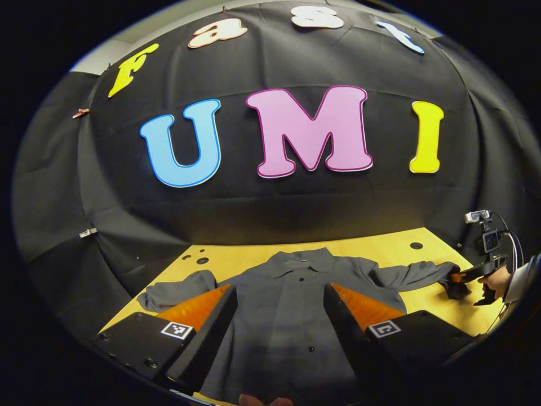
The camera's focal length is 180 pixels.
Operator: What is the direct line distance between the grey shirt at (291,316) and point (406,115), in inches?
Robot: 29.6 inches.
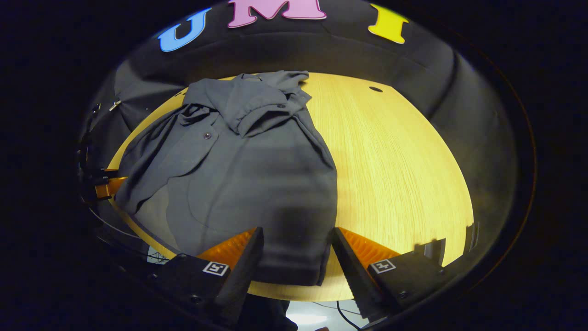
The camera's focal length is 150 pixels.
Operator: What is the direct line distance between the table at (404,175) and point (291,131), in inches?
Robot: 7.5 inches.
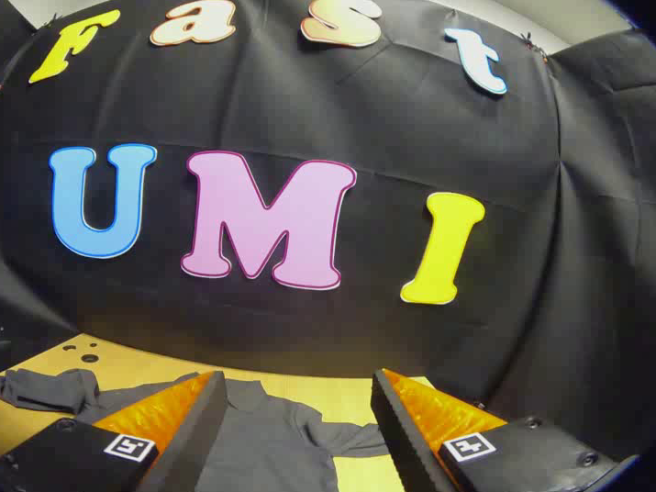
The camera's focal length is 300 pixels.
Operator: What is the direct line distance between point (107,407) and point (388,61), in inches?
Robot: 42.5 inches.
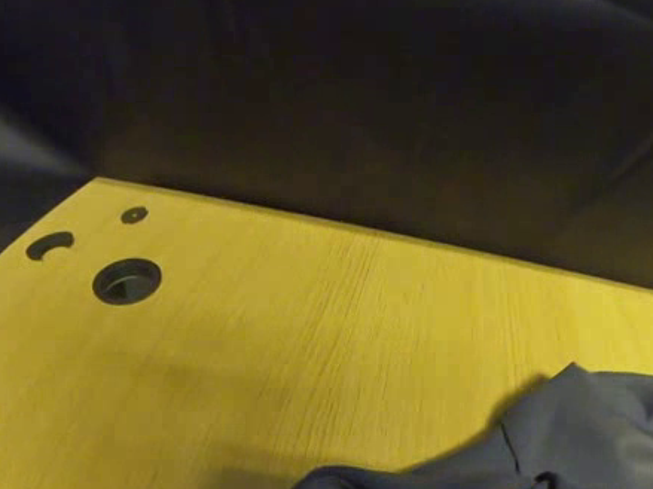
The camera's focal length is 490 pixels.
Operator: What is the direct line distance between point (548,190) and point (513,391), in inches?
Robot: 6.5 inches.
